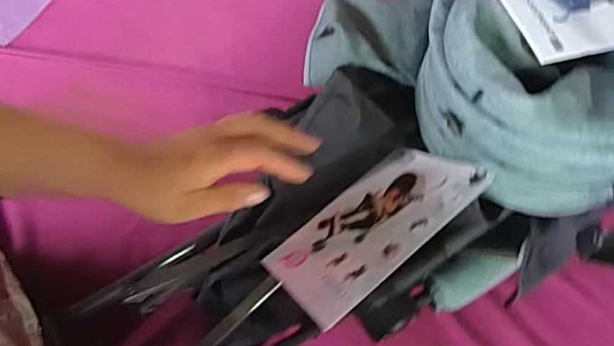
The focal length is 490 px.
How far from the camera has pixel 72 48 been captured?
69.2 centimetres

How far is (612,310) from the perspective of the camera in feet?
2.127

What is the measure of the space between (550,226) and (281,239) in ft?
0.884

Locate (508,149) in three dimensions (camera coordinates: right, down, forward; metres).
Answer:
(0.173, -0.021, 0.431)

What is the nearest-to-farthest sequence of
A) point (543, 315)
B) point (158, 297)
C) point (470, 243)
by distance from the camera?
point (470, 243)
point (158, 297)
point (543, 315)

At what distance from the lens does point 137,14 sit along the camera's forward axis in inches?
28.66

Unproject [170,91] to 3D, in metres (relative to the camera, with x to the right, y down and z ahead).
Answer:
(-0.197, -0.118, 0.697)

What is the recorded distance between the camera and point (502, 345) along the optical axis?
64.2cm

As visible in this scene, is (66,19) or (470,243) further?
(66,19)

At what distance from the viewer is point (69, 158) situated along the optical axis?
1.235 feet

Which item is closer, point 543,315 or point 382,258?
point 382,258

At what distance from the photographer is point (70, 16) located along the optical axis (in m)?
0.710

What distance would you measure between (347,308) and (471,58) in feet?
0.764

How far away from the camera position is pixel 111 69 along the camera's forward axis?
27.34 inches

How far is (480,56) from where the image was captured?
0.417 meters

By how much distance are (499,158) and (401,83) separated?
0.151 m

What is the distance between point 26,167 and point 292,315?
28.9 cm

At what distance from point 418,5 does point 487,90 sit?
0.206 meters

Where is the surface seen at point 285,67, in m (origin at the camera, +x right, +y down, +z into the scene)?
(-0.032, -0.154, 0.712)

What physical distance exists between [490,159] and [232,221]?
11.12 inches

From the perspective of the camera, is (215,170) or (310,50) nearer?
(215,170)

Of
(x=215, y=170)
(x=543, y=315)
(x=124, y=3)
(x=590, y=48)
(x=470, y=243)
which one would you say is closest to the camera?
(x=215, y=170)

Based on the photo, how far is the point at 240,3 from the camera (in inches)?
29.52
